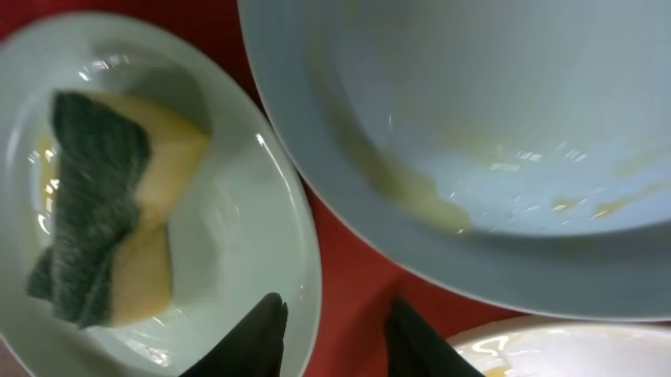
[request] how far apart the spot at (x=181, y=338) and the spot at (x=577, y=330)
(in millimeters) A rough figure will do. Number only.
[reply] 172
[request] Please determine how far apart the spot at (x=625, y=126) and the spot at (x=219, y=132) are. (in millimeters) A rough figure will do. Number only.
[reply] 143
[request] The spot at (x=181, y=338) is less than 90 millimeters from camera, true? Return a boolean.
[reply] False
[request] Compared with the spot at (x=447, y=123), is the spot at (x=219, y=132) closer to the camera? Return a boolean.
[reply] False
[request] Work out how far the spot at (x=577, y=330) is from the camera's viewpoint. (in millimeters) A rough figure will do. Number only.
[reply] 118
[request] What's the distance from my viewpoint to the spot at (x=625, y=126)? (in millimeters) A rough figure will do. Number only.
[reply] 102
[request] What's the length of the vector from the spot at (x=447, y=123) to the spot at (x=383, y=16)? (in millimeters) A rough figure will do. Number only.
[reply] 42
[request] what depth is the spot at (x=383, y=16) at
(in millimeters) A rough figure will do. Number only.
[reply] 111
